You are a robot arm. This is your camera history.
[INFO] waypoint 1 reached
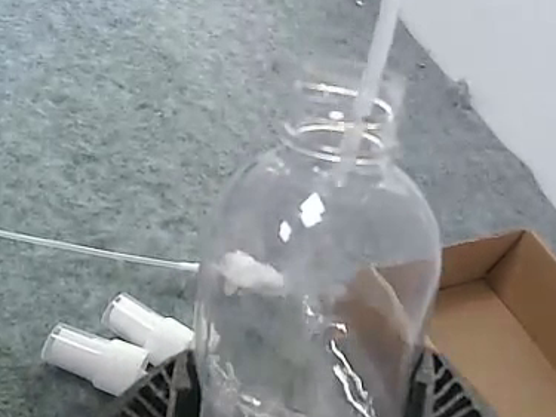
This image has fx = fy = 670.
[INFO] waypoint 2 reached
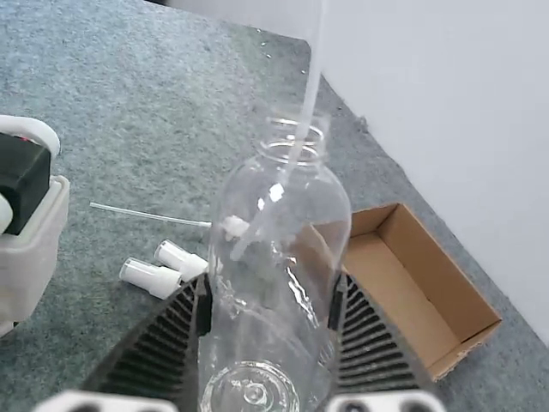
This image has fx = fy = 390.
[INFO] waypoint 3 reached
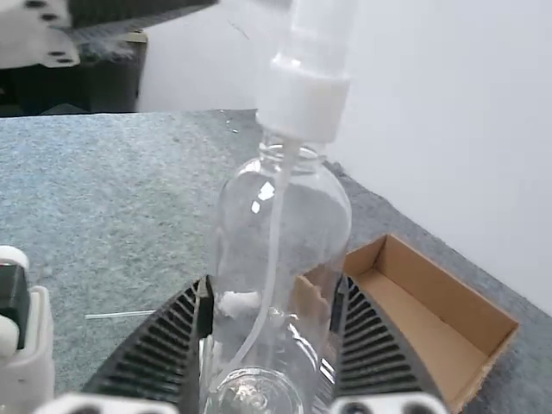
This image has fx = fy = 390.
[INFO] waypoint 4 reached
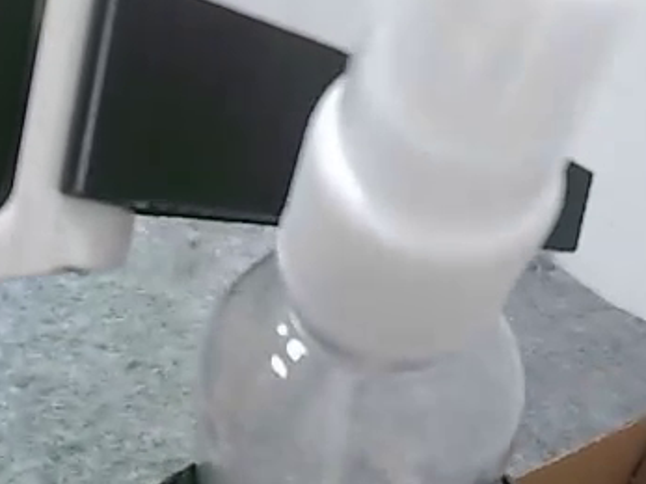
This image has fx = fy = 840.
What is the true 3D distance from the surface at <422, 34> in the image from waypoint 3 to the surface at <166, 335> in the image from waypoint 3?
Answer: 59.6 cm
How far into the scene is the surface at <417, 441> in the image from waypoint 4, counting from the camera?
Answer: 9.9 cm
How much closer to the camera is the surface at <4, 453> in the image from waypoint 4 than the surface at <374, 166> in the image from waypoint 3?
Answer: 28.7 cm
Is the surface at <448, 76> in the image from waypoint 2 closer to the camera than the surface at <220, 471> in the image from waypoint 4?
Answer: No
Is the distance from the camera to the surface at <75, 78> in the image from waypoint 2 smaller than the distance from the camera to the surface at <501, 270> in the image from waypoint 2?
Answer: Yes
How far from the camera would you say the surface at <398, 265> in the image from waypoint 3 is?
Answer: 49.5 cm
